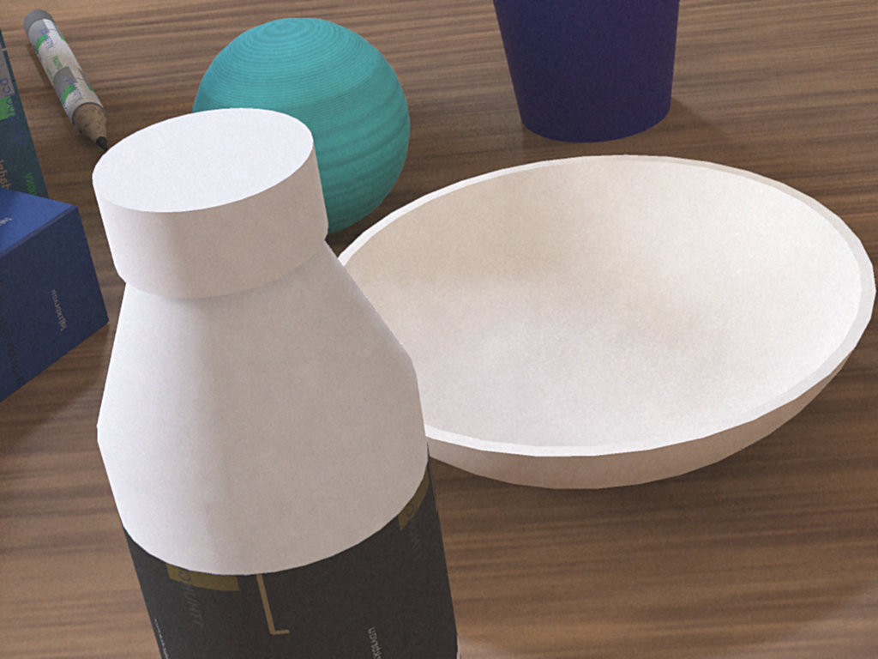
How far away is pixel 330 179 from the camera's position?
0.432 meters

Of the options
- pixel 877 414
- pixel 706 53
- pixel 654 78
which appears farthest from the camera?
pixel 706 53

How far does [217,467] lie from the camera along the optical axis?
0.705 ft

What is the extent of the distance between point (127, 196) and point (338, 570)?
6.1cm

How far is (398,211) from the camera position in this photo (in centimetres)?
40.6

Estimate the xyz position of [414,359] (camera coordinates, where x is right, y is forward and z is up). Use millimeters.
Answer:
(-6, 388, -7)

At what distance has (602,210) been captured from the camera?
416mm

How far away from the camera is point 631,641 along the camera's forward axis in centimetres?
31.2

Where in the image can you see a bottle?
(261,409)

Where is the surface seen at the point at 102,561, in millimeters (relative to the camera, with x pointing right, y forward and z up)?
(-75, 353, -52)

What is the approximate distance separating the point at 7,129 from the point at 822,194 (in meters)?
0.231

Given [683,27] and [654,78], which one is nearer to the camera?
[654,78]

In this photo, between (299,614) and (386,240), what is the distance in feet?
0.602

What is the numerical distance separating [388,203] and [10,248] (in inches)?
4.77

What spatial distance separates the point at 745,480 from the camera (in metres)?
0.349

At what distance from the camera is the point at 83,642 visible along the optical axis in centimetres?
33.1

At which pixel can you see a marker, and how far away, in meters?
(67, 76), 0.560 meters

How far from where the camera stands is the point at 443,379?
386 mm

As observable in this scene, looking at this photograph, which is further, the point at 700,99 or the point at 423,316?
the point at 700,99
